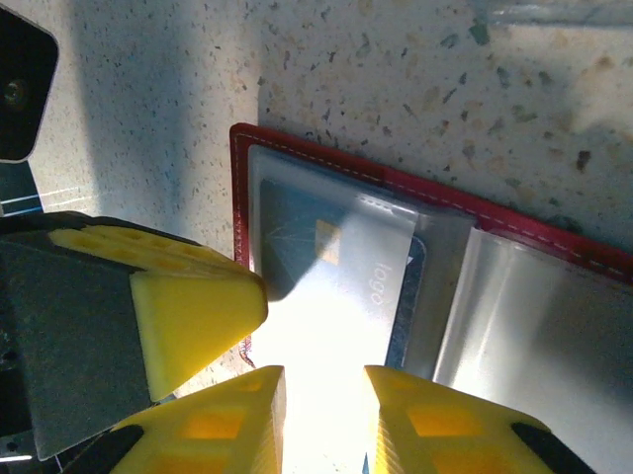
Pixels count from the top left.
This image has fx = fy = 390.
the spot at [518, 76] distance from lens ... 6.8 cm.
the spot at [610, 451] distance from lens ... 7.4 cm.
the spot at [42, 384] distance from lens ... 9.8 cm.
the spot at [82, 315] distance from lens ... 9.6 cm.
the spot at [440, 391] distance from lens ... 7.4 cm.
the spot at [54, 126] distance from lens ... 31.5 cm.
